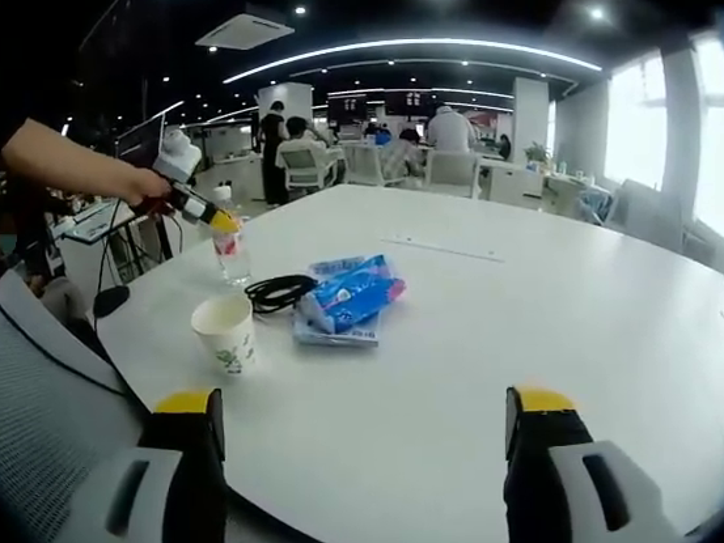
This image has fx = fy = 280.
Point (x=570, y=213) and point (x=568, y=98) differ in depth, and the closer of them is point (x=570, y=213).
Point (x=326, y=442) appears at a camera distance of 216mm.
The vector from point (x=208, y=287) to point (x=568, y=98) has a length of 6708mm.
In terms of distance to the camera, between point (x=254, y=241) and point (x=389, y=351) the larger belongs to point (x=254, y=241).
Point (x=384, y=246) lies at roughly 613mm from the camera.
